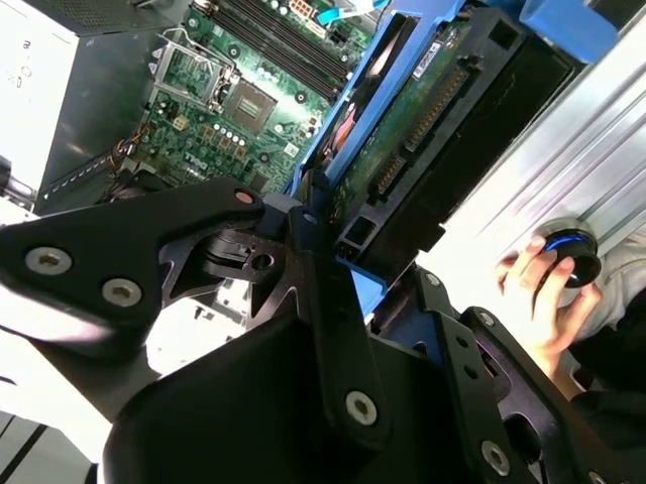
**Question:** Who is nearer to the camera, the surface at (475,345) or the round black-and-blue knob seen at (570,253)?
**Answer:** The surface at (475,345)

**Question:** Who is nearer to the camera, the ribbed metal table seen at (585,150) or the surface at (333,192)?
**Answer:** The surface at (333,192)

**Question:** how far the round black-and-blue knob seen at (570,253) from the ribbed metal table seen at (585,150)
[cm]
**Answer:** 10.7cm

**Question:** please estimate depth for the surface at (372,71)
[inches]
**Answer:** 6.7in

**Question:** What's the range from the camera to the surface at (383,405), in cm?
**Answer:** 6.8cm

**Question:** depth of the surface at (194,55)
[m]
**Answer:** 0.363m

